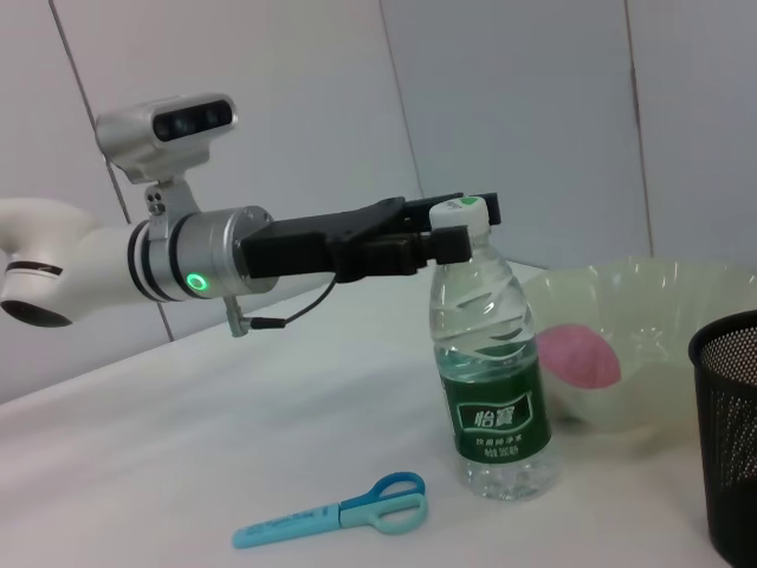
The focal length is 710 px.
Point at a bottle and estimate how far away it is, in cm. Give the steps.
Location: (481, 328)
Edge pixels: (458, 199), (513, 500)
Apparent size = √((513 - 458)² + (500 - 199)²) = 306 px
Physical size ≈ 17.7 cm
Depth = focal length · physical size / apparent size = 710 · 17.7 / 306 = 41.1 cm
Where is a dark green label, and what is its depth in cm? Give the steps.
Location: (500, 423)
Edge pixels: (453, 423), (544, 407)
Apparent size = √((544 - 453)² + (423 - 407)²) = 92 px
Physical size ≈ 5.3 cm
Depth = focal length · physical size / apparent size = 710 · 5.3 / 92 = 40.9 cm
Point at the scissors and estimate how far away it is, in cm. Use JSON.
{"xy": [363, 509], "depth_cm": 43.3}
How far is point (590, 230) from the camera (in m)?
0.704
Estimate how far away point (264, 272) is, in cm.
43.3
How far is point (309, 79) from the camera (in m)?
0.879
